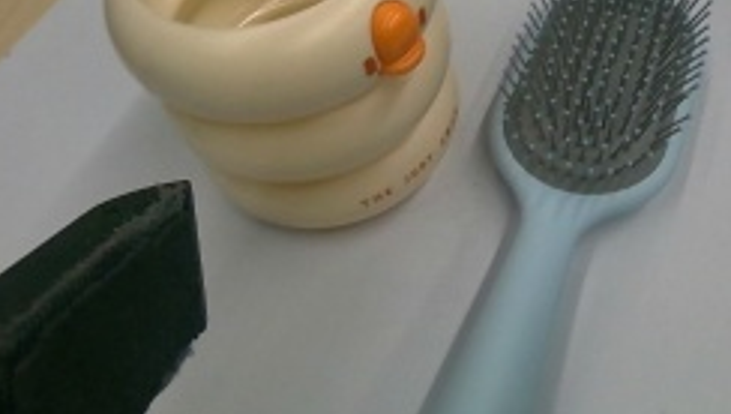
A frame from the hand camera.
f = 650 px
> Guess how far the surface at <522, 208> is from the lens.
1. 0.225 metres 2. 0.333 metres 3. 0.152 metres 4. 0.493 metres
1. 0.225 metres
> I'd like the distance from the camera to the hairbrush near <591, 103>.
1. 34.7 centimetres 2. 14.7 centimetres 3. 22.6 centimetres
3. 22.6 centimetres
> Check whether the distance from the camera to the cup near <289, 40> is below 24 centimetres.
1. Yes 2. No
1. Yes
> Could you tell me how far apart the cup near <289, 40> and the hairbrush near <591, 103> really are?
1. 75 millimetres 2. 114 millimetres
2. 114 millimetres
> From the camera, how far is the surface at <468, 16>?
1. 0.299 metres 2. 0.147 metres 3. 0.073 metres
1. 0.299 metres
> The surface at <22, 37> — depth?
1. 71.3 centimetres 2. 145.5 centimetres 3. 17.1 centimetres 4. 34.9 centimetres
4. 34.9 centimetres
